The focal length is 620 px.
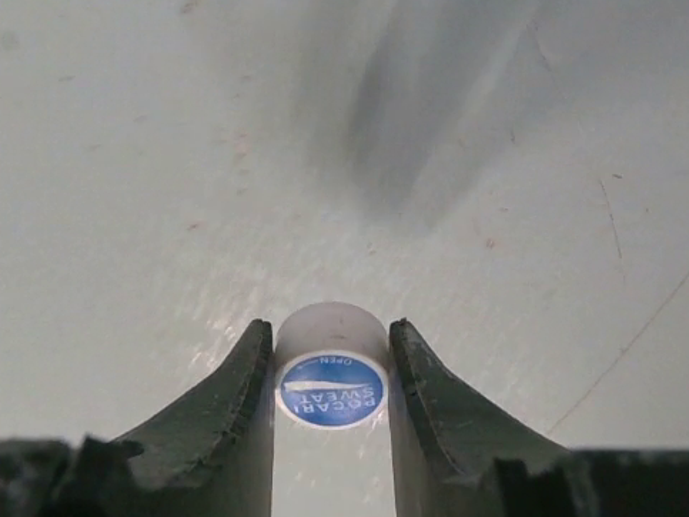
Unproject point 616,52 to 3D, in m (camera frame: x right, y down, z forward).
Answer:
(0.064, -0.049, 0.145)

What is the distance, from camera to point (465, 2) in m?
0.143

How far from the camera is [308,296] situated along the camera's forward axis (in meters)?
0.193

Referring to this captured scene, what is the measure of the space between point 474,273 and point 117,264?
112mm

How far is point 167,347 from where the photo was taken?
8.36 inches

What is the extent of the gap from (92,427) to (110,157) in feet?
0.390

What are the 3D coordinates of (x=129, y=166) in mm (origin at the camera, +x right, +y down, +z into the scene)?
(-62, -27, 177)

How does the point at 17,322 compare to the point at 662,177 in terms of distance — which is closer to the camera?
the point at 662,177

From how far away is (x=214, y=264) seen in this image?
0.191 m

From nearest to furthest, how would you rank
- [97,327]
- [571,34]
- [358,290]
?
1. [571,34]
2. [358,290]
3. [97,327]

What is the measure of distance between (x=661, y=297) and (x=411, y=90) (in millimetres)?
95

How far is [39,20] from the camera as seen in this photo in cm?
15.8

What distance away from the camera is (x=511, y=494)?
4.2 cm

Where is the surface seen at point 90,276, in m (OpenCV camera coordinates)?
(-0.083, 0.006, 0.200)

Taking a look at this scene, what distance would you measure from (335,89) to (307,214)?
38 millimetres

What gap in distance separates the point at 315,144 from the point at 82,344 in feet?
0.382

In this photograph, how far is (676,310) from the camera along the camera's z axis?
17.9 cm

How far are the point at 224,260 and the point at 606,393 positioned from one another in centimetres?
13.0

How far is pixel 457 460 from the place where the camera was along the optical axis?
68 mm

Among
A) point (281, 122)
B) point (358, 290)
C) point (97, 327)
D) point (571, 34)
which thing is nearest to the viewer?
point (571, 34)

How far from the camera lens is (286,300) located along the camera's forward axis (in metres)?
0.195

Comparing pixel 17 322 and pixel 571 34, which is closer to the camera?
pixel 571 34

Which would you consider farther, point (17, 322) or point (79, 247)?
point (17, 322)
